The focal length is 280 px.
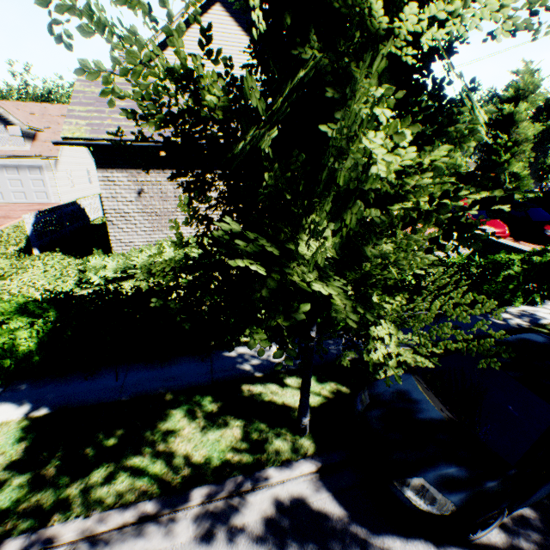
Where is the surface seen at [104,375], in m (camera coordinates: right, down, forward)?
(-3.63, 2.13, 5.86)

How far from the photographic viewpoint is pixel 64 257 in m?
9.93

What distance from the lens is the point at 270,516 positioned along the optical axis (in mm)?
3600

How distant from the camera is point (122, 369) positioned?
6043 millimetres

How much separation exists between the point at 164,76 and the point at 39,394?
6310 mm

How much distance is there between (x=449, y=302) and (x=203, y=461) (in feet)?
13.6

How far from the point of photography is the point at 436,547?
332 cm

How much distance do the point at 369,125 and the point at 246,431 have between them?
4887 mm

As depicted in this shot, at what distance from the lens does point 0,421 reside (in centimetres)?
476

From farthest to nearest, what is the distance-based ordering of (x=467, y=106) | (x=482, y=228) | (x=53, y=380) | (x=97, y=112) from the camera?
(x=482, y=228) > (x=97, y=112) > (x=53, y=380) > (x=467, y=106)

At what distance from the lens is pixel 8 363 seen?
17.6 feet

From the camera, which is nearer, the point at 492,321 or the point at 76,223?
the point at 492,321

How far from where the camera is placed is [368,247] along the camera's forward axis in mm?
2150

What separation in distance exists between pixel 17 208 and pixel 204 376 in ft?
76.5

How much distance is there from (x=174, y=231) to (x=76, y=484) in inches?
270

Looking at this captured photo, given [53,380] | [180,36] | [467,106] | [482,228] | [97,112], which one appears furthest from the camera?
[482,228]

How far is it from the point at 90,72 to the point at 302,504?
4.96 meters

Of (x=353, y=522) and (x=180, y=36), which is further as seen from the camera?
(x=353, y=522)

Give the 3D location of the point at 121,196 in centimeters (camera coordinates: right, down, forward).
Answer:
(-465, -238, 834)

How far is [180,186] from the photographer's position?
2854mm

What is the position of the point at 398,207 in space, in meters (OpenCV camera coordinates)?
(1.23, -0.67, 2.74)

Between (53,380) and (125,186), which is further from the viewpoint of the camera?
(125,186)

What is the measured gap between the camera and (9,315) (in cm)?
500
